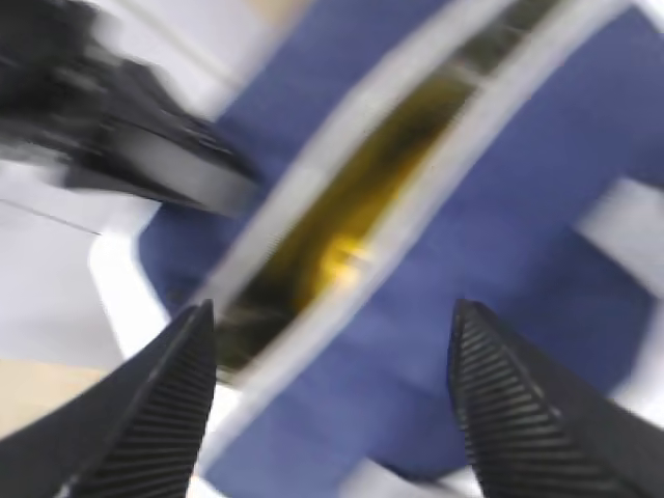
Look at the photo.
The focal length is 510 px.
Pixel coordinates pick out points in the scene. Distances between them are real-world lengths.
Euclidean point (634, 441)–point (533, 394): 1.5 cm
Euclidean point (157, 470)–point (590, 452): 6.6 cm
Euclidean point (83, 450)–point (167, 364): 2.5 cm
